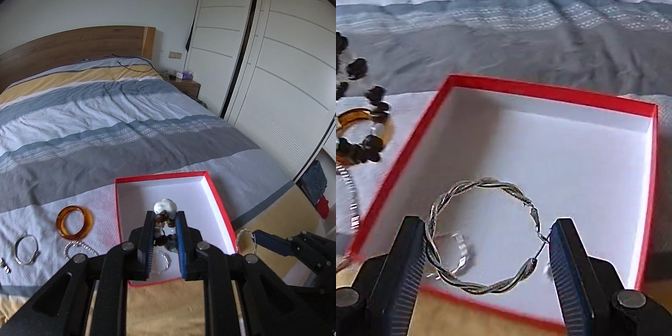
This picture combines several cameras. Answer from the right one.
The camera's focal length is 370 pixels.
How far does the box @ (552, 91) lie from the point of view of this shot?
33.7 centimetres

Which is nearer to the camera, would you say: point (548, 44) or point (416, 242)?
point (416, 242)

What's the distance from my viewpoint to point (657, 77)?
39.4 centimetres

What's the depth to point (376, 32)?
52.1 centimetres

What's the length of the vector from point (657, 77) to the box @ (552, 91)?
14.6 centimetres

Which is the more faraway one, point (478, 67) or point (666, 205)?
point (478, 67)

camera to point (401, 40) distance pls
49.6 centimetres

